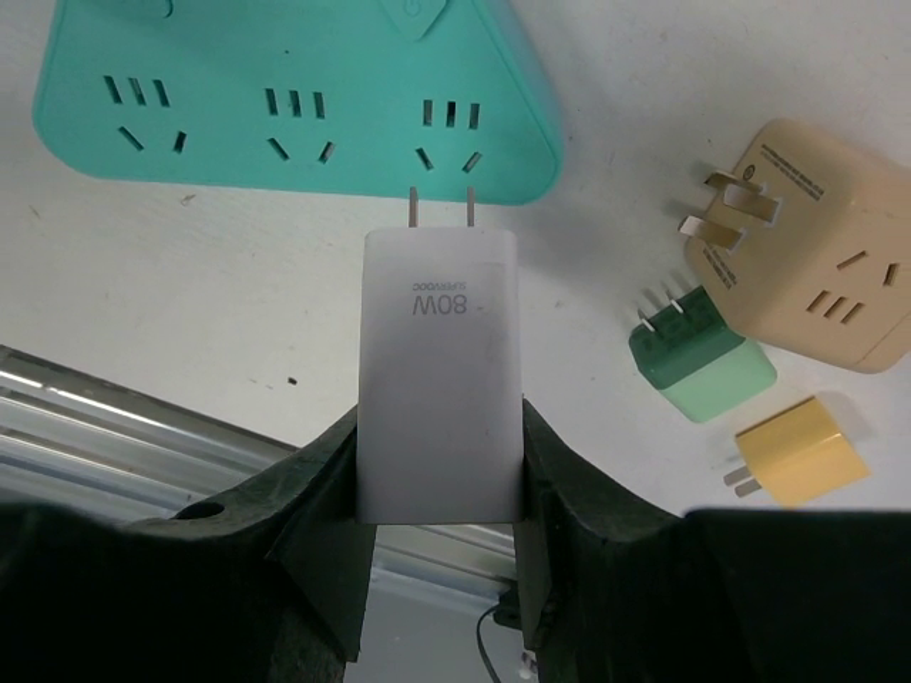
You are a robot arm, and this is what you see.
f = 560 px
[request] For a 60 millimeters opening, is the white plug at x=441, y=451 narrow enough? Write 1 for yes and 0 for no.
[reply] 1
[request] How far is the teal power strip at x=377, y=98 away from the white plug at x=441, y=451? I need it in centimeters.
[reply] 9.7
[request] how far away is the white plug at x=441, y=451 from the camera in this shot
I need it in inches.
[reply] 4.0
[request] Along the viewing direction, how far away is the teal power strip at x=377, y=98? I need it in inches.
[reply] 5.8
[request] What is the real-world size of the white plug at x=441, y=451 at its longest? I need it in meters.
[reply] 0.054
